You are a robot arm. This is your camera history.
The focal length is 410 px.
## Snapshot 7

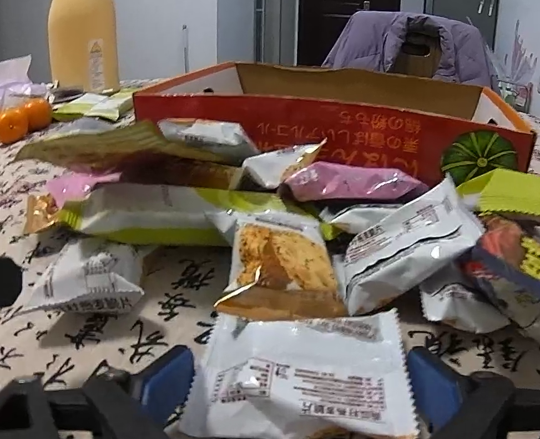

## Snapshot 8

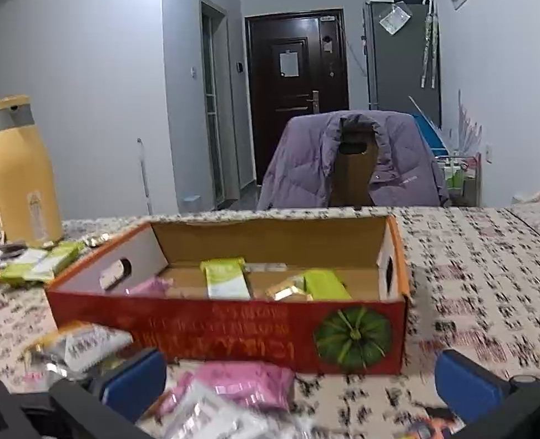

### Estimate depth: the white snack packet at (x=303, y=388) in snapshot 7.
roughly 133 millimeters

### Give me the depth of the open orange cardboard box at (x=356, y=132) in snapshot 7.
roughly 291 millimeters

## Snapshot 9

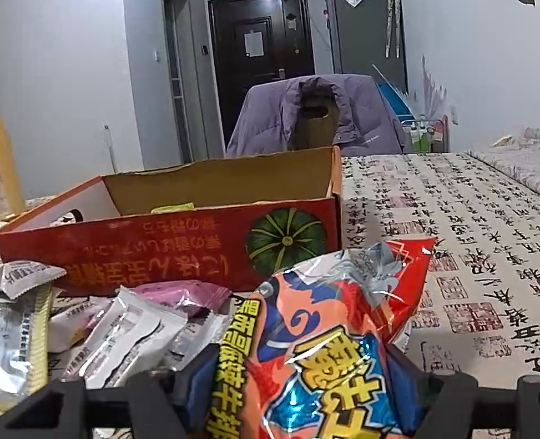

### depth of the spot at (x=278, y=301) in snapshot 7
roughly 164 millimeters

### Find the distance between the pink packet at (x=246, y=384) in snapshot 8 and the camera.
roughly 257 millimeters

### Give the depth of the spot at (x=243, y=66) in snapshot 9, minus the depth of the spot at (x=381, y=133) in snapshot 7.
4451 millimeters

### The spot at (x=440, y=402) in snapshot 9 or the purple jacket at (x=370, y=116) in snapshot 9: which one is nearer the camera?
the spot at (x=440, y=402) in snapshot 9

